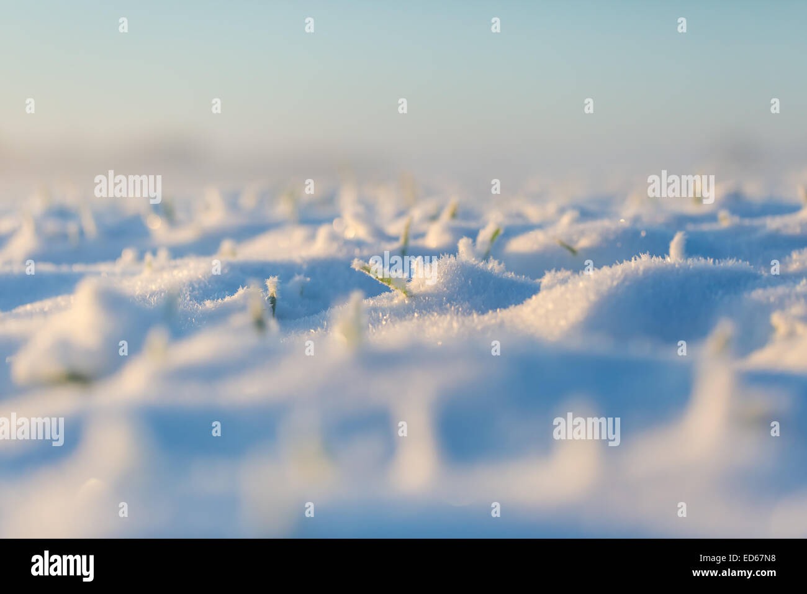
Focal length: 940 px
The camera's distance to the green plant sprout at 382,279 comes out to 49.3 centimetres.
